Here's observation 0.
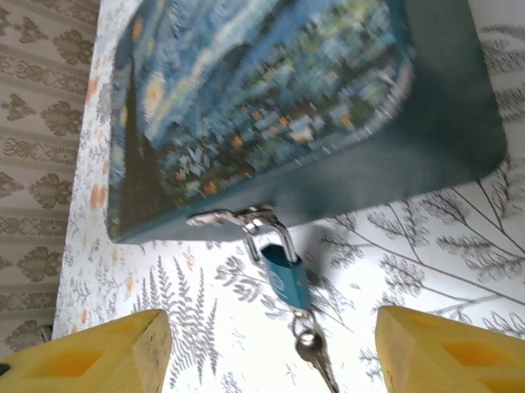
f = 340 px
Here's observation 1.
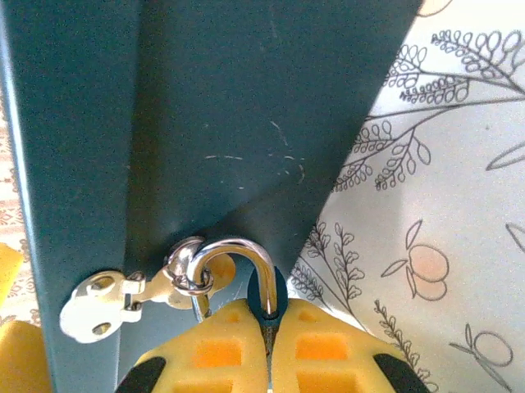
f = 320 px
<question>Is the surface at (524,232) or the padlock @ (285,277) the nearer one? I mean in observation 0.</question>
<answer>The surface at (524,232)</answer>
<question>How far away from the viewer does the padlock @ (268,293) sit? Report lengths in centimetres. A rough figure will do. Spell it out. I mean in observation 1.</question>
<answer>Eight centimetres</answer>
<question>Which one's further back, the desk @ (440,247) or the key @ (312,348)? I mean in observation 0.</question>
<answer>The key</answer>
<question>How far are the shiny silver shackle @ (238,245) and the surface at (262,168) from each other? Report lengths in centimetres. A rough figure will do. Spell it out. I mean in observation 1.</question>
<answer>Two centimetres</answer>
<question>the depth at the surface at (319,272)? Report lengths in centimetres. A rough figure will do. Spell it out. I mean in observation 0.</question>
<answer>Sixteen centimetres</answer>
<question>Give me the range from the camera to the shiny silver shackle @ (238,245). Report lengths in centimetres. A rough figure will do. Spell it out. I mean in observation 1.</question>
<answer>Eight centimetres</answer>
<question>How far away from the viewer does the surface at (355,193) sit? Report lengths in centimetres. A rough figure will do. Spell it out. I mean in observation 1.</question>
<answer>Nine centimetres</answer>
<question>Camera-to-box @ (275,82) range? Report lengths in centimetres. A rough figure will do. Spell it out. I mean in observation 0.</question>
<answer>Nine centimetres</answer>
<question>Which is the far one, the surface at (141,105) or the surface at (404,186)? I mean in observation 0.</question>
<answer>The surface at (141,105)</answer>
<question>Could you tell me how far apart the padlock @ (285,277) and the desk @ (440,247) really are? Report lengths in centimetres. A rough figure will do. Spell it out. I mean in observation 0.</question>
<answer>Six centimetres</answer>
